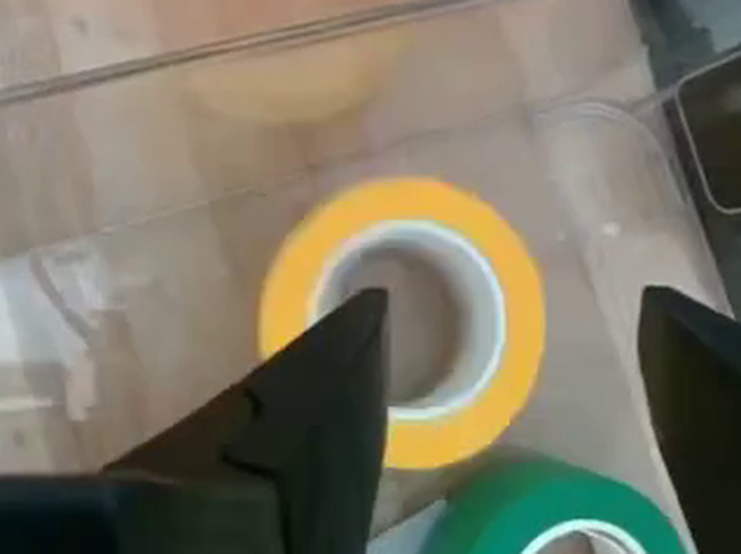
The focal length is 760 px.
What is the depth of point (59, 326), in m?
0.168
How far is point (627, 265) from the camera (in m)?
0.218
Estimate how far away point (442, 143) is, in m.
0.206
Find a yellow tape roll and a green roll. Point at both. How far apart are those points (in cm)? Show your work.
Yellow tape roll: pixel (412, 216), depth ≈ 18.2 cm
Green roll: pixel (536, 501), depth ≈ 16.9 cm
Offset in the image plane ≈ 6.9 cm
Depth offset = 18.2 - 16.9 = 1.3 cm
Straight-line distance = sqrt(offset in the image plane^2 + depth offset^2) = sqrt(6.9^2 + 1.3^2) = 7.0 cm
